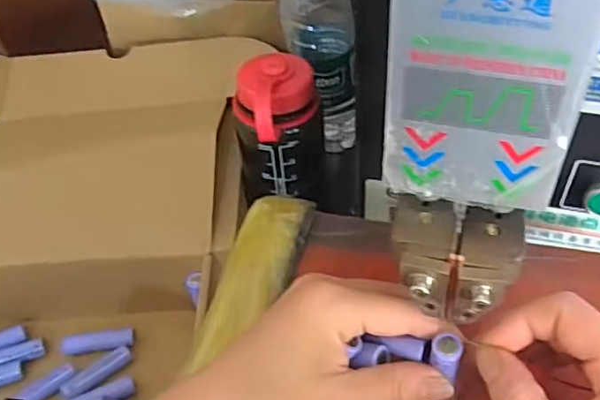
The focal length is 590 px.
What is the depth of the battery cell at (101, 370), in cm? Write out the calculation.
Edges: (63, 396), (131, 349)
True size ≈ 5.9 cm
Size in pixels = sqrt((131 - 63)^2 + (396 - 349)^2) = 83 px
Distance = focal length * true size / size in pixels = 590 * 5.9 / 83 = 41.9 cm
